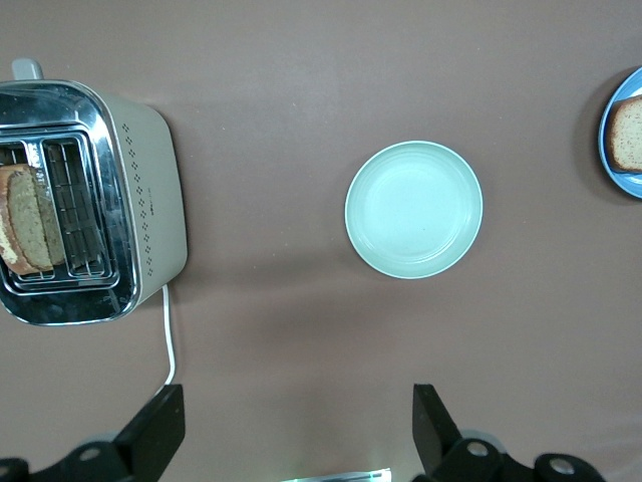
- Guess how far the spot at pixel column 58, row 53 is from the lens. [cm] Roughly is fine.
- 52 centimetres
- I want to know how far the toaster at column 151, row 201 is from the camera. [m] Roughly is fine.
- 0.45 metres
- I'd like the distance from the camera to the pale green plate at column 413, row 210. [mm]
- 576 millimetres
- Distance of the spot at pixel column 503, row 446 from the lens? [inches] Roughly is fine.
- 26 inches
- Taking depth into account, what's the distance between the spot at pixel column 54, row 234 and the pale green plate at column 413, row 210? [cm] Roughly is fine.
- 45 centimetres
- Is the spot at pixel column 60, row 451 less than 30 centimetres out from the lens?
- no
